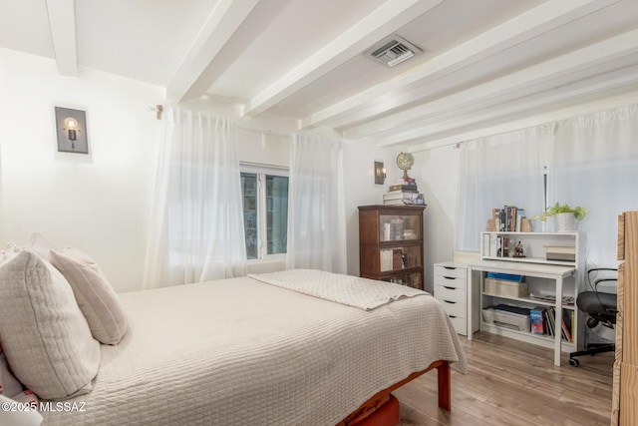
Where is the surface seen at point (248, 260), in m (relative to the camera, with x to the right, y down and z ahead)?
(-0.73, 0.50, 3.12)

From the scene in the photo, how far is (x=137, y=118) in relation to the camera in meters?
2.48

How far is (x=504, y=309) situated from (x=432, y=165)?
202cm

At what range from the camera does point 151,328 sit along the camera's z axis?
4.61 feet

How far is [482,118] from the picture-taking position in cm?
308

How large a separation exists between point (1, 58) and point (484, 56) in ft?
10.4

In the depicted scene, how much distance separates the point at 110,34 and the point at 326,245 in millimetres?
2590

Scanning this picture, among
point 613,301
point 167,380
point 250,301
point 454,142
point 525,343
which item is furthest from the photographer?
point 454,142

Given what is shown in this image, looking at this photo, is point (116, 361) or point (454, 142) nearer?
point (116, 361)

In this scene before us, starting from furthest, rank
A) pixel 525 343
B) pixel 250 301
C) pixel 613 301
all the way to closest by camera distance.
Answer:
pixel 525 343 → pixel 613 301 → pixel 250 301

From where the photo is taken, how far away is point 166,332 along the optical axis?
135cm

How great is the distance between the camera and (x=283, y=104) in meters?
3.00

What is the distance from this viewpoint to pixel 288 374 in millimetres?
1162

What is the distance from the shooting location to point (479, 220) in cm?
361

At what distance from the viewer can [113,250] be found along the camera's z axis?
2377 millimetres

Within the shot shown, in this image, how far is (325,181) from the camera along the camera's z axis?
353 cm

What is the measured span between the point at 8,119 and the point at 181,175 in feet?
3.64

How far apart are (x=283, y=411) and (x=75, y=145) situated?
2342 mm

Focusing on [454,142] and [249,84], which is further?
[454,142]

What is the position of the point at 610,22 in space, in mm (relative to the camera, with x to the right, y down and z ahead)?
(1643, -1073, 1693)

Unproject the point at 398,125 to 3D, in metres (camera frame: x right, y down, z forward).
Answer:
(0.88, -0.97, 3.33)

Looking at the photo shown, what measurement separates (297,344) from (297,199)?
2.16 meters

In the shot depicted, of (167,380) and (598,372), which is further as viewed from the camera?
(598,372)
